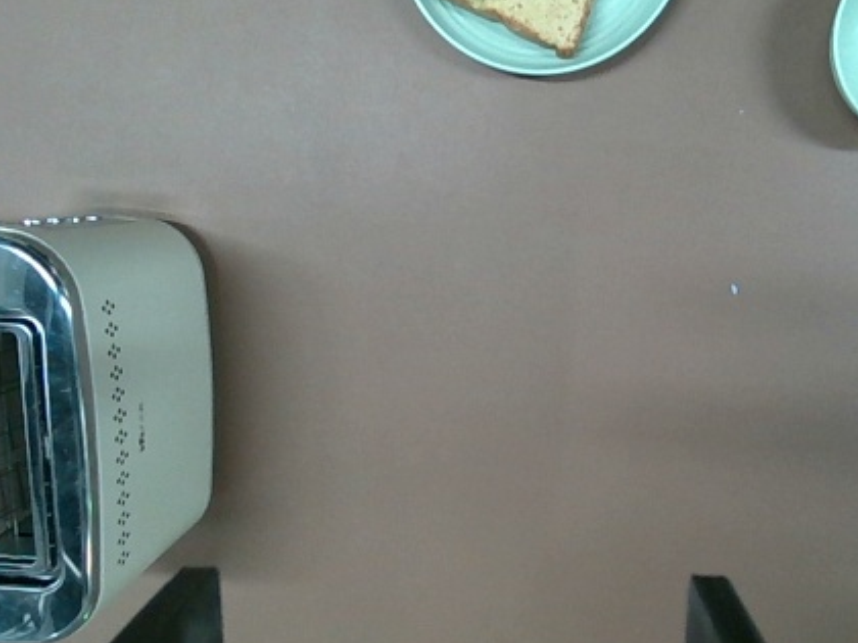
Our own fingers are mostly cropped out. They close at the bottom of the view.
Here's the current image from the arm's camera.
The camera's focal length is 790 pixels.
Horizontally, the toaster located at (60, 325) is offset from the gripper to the left.
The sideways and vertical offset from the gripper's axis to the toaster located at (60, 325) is 237 mm left and 35 mm up.
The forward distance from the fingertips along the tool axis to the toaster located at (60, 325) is 276 mm.
